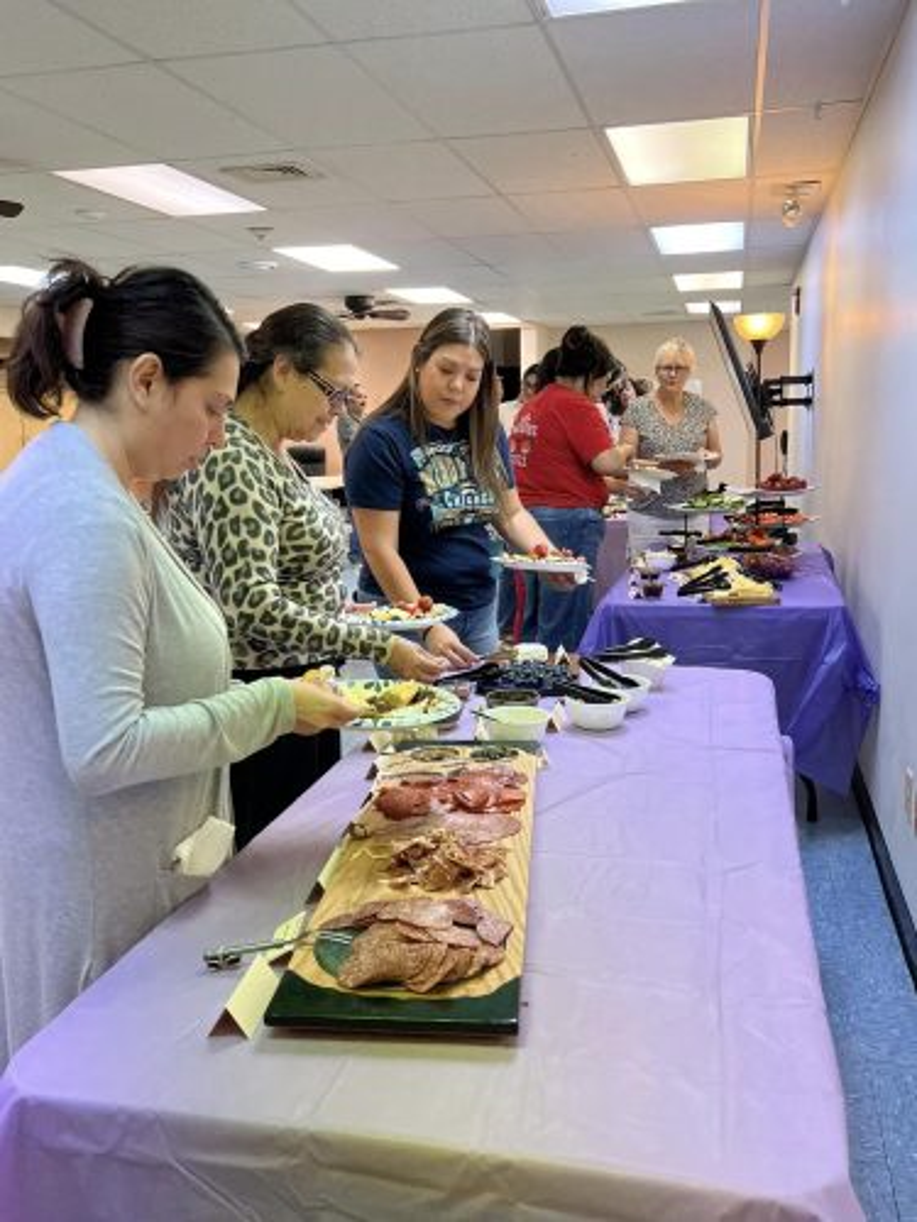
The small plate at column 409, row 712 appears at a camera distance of 2.94 m.
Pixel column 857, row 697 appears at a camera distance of 4.59 m.
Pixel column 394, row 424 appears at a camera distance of 3.78 m.
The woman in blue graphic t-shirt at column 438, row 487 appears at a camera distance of 3.81 m.
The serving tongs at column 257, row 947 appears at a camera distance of 2.35 m.
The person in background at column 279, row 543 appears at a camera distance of 3.18 m.
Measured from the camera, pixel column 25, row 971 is 2.45 m away.
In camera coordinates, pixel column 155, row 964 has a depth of 2.37 m.
